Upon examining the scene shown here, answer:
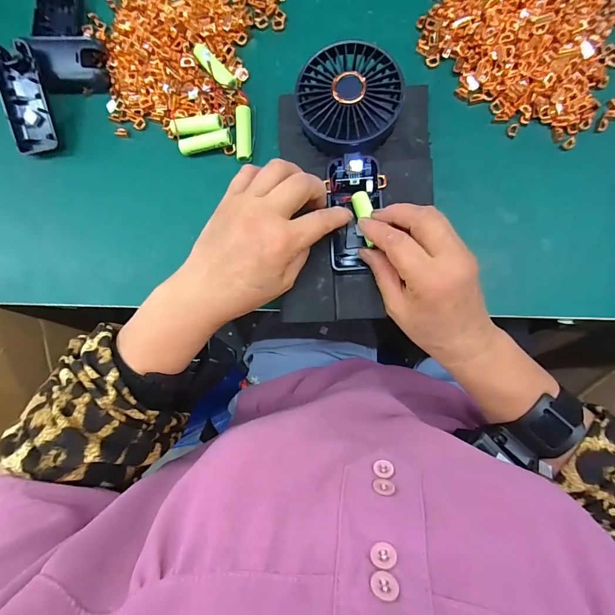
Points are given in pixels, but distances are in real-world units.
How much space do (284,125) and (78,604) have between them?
0.362 metres

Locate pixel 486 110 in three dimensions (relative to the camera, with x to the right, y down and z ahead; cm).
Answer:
(16.5, -18.2, 32.6)

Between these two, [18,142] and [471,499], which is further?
[18,142]

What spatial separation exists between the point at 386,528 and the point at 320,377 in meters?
0.255

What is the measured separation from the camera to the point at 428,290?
23.5 centimetres

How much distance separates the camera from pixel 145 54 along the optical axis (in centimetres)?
33.3

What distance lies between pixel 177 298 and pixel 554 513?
10.25 inches

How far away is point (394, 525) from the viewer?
0.185 meters

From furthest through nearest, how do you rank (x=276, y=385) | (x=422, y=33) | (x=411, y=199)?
(x=276, y=385) > (x=422, y=33) > (x=411, y=199)

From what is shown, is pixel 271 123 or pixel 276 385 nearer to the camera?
pixel 271 123

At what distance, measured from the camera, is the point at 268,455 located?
214mm

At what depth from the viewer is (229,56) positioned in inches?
13.50

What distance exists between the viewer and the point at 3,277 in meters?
0.360

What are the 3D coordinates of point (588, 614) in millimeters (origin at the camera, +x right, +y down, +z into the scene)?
(119, 130, 150)

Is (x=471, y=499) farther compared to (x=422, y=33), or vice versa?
(x=422, y=33)

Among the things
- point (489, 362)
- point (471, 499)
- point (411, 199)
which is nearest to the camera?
point (471, 499)

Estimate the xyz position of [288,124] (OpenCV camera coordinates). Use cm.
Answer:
(-1.8, -17.2, 33.4)

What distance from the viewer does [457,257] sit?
0.776 ft

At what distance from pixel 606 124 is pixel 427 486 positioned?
1.143 feet

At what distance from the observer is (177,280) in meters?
0.256

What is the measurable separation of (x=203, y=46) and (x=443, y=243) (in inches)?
11.63

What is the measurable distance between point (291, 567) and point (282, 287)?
170mm

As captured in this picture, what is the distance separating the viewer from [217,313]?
25.0cm
